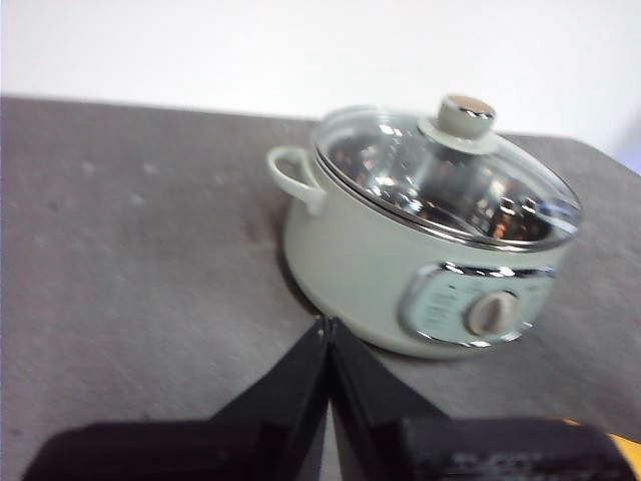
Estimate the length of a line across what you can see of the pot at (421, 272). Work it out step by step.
Actual size ≈ 24.3 cm
Edges: (410, 113), (456, 357)
Size in pixels = √((456 − 410)² + (357 − 113)²) = 248 px
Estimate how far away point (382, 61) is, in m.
0.777
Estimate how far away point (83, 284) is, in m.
0.378
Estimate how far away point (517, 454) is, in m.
0.052
